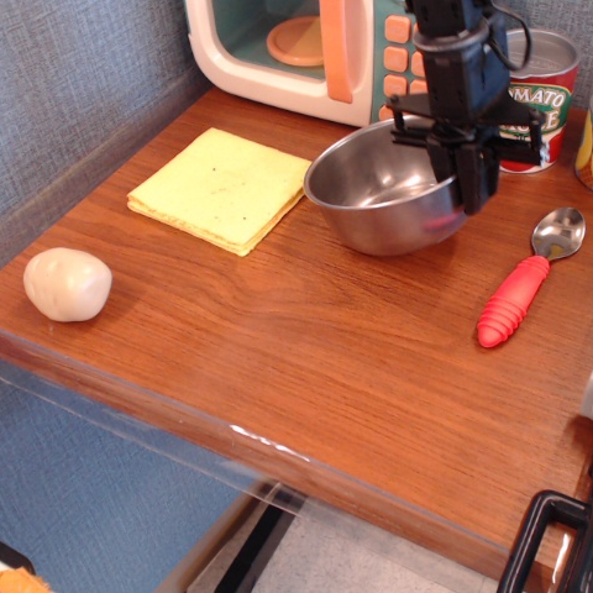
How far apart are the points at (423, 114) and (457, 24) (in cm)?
6.3
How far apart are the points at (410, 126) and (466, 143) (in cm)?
4.3
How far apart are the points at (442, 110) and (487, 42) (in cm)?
4.3
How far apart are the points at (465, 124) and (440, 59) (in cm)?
3.9
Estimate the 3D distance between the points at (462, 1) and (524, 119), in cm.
7.1
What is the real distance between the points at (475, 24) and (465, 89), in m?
0.034
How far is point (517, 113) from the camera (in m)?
0.415
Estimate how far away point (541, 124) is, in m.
0.404
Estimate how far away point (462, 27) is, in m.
0.387
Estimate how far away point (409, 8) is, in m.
0.401
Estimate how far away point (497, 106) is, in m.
0.425
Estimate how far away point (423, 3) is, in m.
0.386
